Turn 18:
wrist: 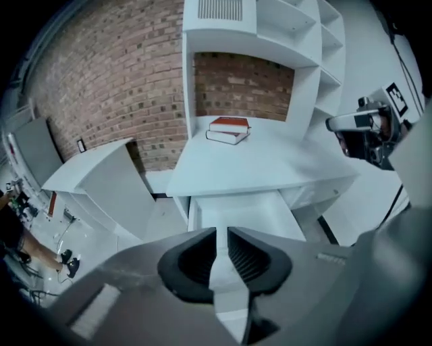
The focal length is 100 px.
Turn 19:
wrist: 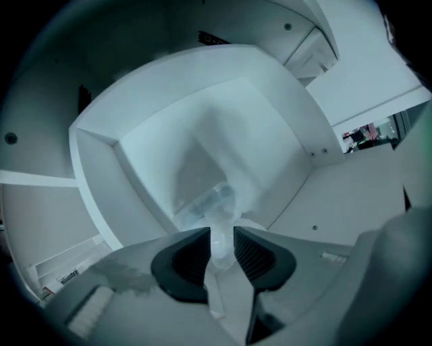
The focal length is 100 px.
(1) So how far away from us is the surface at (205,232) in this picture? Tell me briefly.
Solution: Somewhere near 86mm.
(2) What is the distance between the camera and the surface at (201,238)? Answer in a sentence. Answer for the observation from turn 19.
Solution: The camera is 79mm from the surface at (201,238).
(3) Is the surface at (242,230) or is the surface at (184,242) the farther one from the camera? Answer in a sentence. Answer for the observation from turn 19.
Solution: The surface at (242,230) sits farther back.
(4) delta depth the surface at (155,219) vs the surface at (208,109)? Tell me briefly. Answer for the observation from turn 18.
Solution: by 238mm
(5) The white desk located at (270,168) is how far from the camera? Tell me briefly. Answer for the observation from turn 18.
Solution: Roughly 301mm.
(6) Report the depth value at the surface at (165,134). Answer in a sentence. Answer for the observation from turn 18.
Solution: The camera is 726mm from the surface at (165,134).
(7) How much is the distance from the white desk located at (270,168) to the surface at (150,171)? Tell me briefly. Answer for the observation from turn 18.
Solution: Just about 1044mm.
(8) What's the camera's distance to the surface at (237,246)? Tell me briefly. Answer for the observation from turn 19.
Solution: Around 88mm.
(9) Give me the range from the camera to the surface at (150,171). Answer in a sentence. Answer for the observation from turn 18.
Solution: That's 916mm.
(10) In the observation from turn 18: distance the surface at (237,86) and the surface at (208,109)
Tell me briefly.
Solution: Just about 268mm.
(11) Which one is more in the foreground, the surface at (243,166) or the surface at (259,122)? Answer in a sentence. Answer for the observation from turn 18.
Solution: The surface at (243,166) is closer to the camera.
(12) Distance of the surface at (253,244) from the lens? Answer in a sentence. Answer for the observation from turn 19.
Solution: It's about 62mm away.
